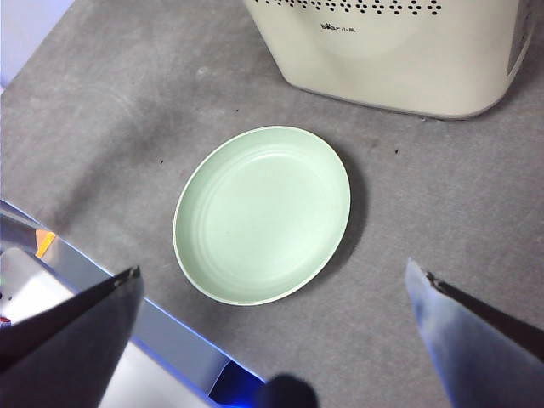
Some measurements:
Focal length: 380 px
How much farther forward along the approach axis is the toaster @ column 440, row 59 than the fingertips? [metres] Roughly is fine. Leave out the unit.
0.21
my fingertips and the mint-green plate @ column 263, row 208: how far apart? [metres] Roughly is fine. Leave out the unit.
0.28
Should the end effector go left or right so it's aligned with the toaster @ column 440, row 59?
right
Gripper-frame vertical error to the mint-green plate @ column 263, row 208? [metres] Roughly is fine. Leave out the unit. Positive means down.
0.08
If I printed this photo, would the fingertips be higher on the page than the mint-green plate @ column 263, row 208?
no
